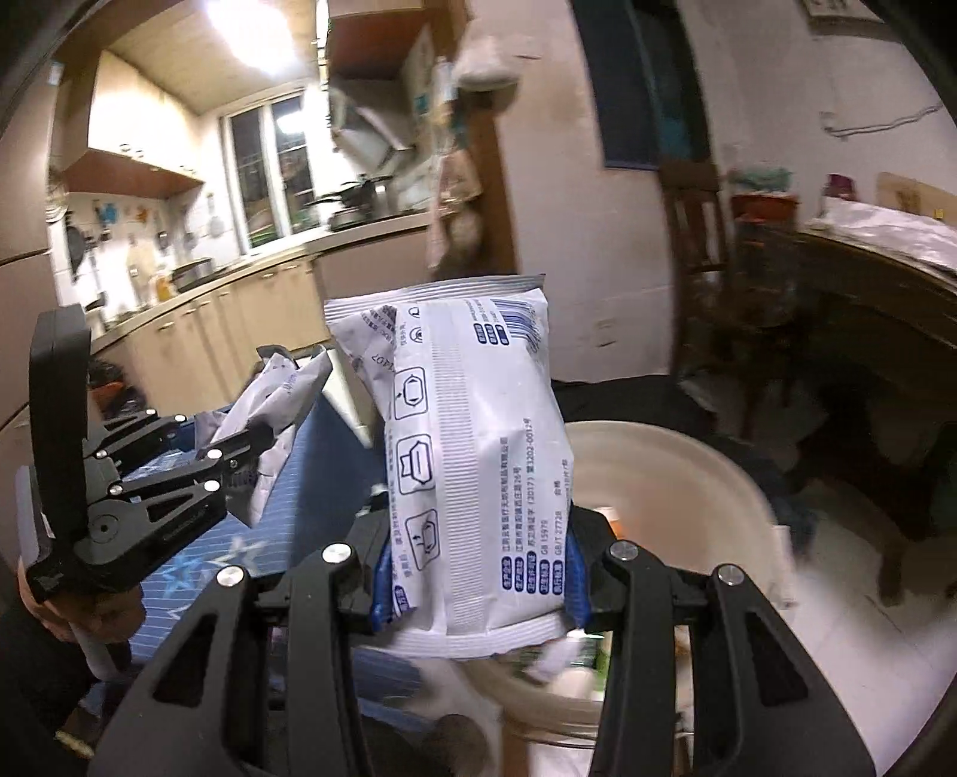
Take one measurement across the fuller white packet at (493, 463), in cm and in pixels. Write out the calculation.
Physical size ≈ 4.8 cm
Edge pixels: (388, 481), (571, 450)
Size in the image = √((571 - 388)² + (481 - 450)²) = 186 px
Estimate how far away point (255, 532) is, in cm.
32.0
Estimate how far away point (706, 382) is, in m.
1.389
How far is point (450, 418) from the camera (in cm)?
8.8
